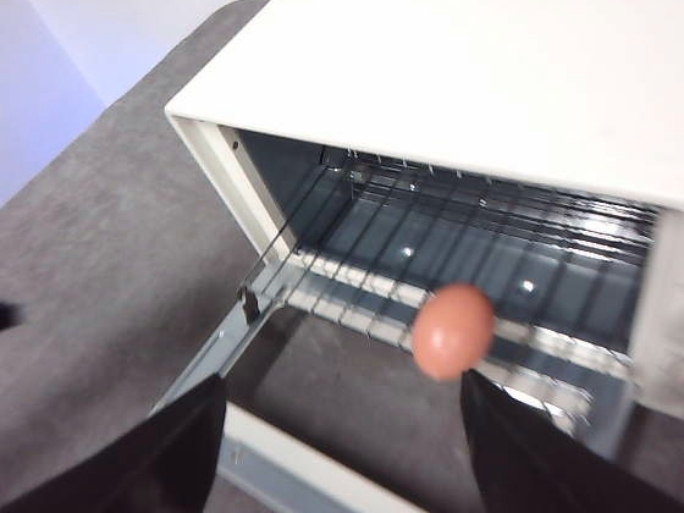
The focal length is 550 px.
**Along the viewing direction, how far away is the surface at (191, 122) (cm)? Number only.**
35.1

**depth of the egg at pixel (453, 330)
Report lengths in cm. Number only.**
30.7

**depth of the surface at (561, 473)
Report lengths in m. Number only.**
0.079

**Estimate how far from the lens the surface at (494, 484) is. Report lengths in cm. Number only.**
10.0

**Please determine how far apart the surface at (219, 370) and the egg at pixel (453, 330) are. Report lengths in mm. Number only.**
223

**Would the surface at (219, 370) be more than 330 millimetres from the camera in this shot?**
yes

